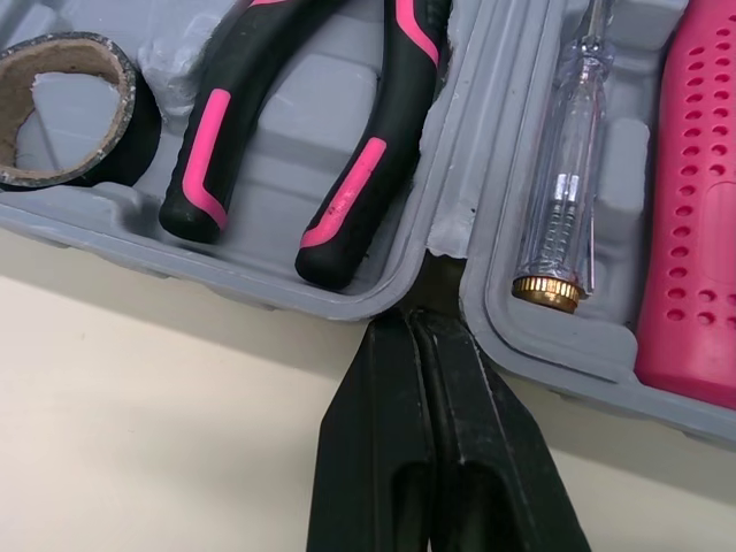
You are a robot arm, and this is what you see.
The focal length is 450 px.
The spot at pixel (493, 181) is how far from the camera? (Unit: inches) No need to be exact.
About 3 in from the camera.
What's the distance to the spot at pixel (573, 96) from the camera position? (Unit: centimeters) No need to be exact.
10 cm, roughly.
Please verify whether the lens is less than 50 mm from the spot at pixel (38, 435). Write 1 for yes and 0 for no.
0
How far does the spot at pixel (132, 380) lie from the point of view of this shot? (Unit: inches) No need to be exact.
I'd estimate 4 in.
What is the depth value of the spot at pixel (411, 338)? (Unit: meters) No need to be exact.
Around 0.08 m.
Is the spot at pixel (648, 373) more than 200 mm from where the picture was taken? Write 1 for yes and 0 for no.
0
